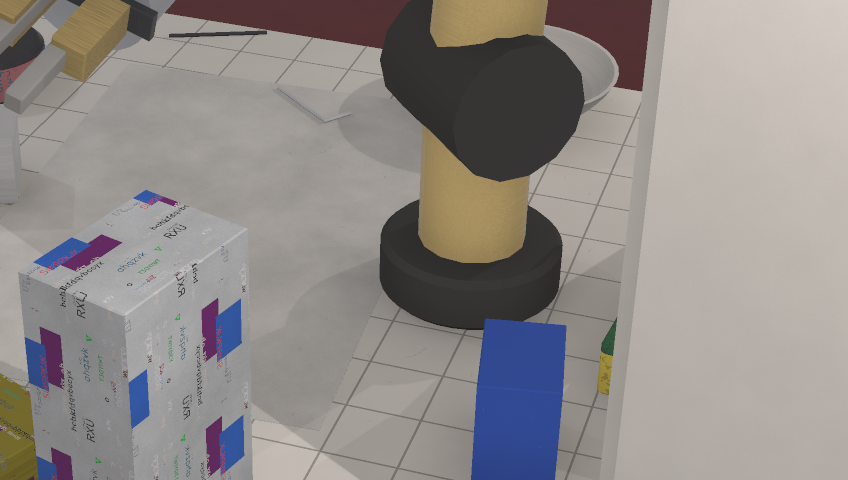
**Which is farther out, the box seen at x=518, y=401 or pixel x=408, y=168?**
pixel x=408, y=168

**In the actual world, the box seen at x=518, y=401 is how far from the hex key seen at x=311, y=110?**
438 mm

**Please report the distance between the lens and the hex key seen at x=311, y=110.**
1317 mm

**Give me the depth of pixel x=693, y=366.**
770 mm

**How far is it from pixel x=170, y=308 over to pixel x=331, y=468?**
187 mm

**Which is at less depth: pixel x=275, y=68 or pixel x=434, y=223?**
pixel x=434, y=223

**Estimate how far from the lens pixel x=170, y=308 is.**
830 mm

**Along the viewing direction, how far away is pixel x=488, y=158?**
1033 mm

